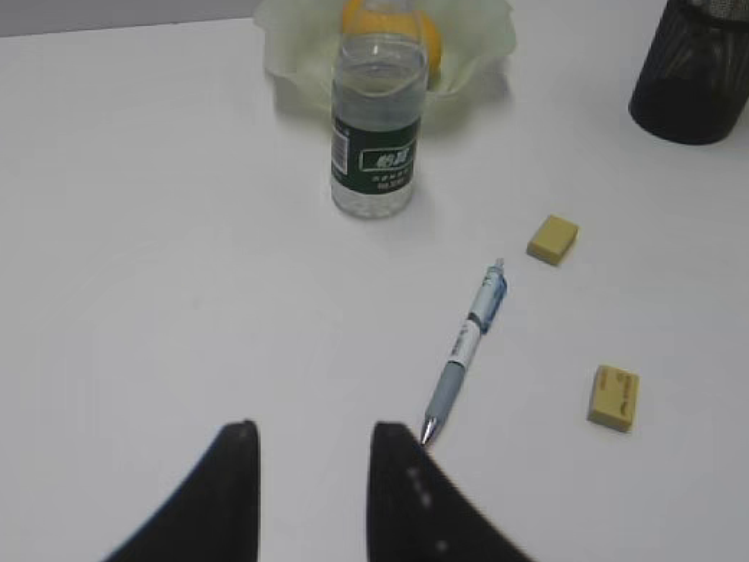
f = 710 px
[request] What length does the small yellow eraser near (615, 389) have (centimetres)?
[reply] about 3.2 centimetres
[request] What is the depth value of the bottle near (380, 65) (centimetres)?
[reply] about 42.2 centimetres
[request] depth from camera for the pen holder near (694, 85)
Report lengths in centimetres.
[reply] about 52.0 centimetres
